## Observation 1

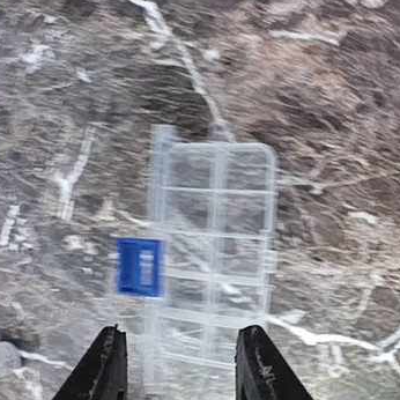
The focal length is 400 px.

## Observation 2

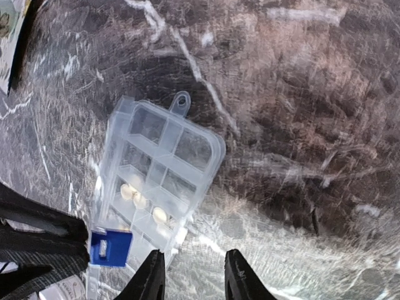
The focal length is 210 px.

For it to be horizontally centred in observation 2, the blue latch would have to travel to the right.
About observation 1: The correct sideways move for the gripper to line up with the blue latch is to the left.
